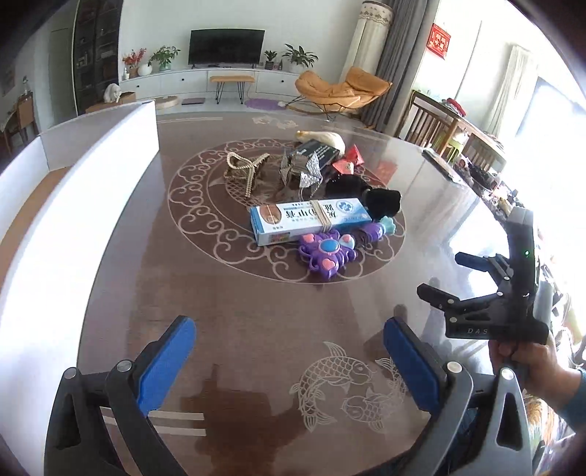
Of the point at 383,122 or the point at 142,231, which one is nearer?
the point at 142,231

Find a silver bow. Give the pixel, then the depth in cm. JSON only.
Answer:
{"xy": [302, 170], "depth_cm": 24.6}

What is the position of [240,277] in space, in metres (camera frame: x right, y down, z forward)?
(-0.045, 0.023, 0.216)

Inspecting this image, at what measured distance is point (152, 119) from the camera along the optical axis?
272 mm

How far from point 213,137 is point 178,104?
2418mm

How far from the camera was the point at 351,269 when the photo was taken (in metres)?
0.248

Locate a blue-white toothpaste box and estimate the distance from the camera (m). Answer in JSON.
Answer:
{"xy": [311, 218], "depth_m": 0.249}

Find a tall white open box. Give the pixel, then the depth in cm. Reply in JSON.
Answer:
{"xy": [110, 154], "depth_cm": 17.9}

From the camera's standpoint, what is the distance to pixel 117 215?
22.3cm

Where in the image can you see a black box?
(319, 152)

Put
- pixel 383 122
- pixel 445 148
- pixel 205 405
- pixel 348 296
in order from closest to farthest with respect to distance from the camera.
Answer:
pixel 205 405 < pixel 348 296 < pixel 445 148 < pixel 383 122

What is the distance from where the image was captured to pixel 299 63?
79.49 inches

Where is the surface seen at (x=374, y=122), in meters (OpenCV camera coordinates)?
(1.058, -1.592, 2.253)

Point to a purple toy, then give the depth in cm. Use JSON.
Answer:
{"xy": [328, 255], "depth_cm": 22.7}

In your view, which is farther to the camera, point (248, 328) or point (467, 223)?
point (467, 223)

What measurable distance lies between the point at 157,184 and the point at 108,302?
188 millimetres

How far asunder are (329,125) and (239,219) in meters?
0.464

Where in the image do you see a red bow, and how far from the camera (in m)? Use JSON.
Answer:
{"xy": [348, 161], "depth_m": 0.372}

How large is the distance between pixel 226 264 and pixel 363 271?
152 millimetres

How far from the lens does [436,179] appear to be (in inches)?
19.60

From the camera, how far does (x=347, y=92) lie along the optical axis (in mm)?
1478

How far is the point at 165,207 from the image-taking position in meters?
0.255

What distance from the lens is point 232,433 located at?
5.05 inches
